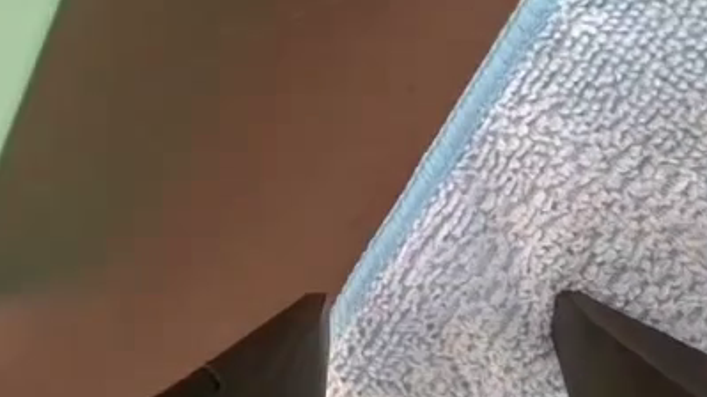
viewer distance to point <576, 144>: 3.8 in
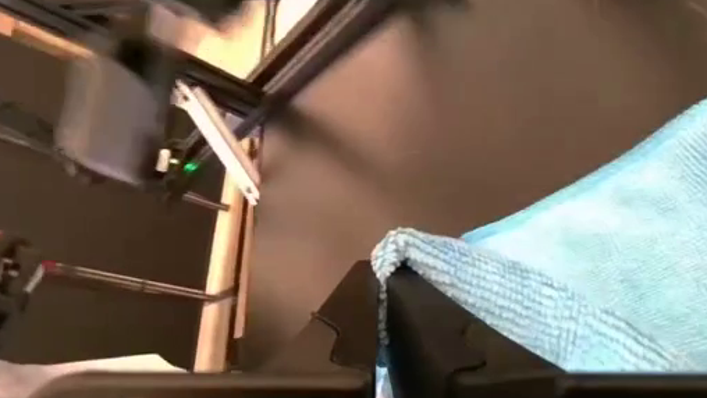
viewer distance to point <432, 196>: 11.3 in
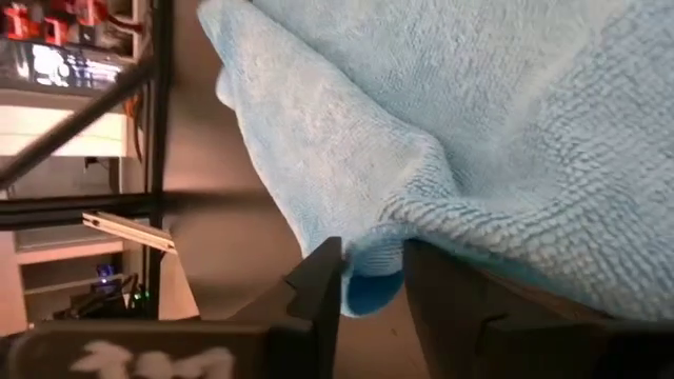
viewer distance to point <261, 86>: 8.0 in
